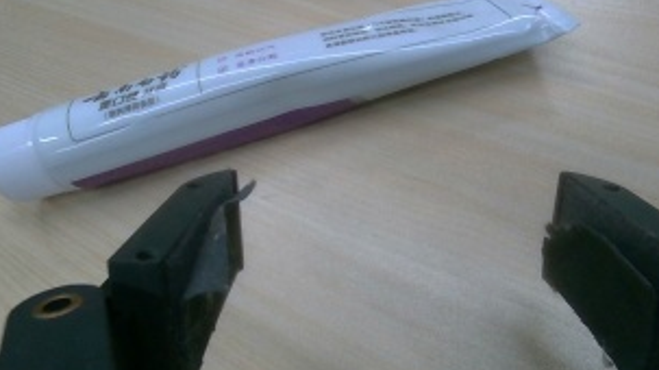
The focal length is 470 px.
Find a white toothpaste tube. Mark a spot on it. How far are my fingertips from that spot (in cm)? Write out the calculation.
Where the fingertips would meet: at (388, 203), depth ~ 11.2 cm
White toothpaste tube: at (270, 85), depth ~ 15.3 cm
Ahead = object depth - fingertip depth = 15.3 - 11.2 = 4.1 cm
Right of the fingertips ~ -3.5 cm
Down from the fingertips ~ -3.5 cm
Total distance = sqrt(ahead**2 + right**2 + down**2) = sqrt(4.1**2 + (-3.5)**2 + (-3.5)**2) = 6.4 cm
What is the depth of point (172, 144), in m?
0.16
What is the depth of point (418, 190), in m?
0.15
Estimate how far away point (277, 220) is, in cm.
15.4
